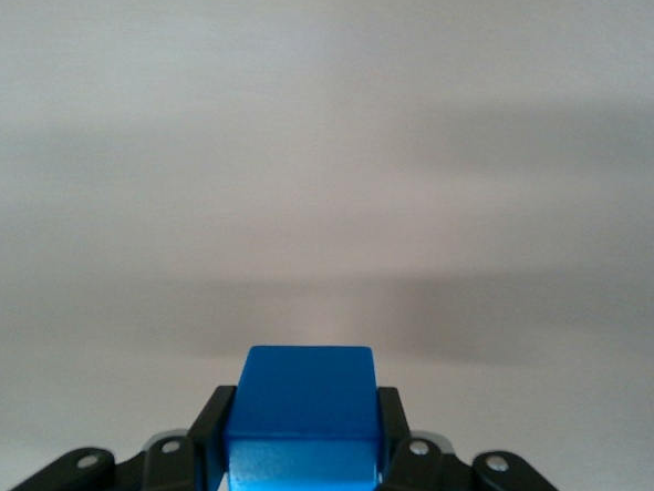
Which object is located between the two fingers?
A blue block is between the two fingers.
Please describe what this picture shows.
The picture shows a blue block between two black gripper fingers with visible screws, against a plain, pale grey background with soft shadows.
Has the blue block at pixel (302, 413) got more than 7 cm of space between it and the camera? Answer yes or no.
Yes.
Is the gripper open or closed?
The gripper appears to be closed on an object, with its fingers held apart by it.
